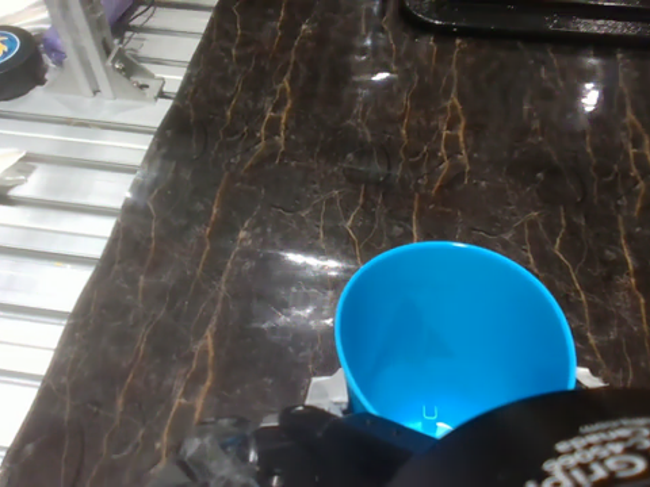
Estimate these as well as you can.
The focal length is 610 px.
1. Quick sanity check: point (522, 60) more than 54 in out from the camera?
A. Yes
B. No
B
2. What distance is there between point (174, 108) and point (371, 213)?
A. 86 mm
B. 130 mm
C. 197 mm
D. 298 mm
C
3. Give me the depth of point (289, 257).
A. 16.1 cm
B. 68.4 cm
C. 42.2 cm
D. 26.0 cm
C
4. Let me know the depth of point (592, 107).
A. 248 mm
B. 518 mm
B
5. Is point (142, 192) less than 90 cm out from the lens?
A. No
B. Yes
B
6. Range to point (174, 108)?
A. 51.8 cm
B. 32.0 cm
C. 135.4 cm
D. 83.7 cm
A
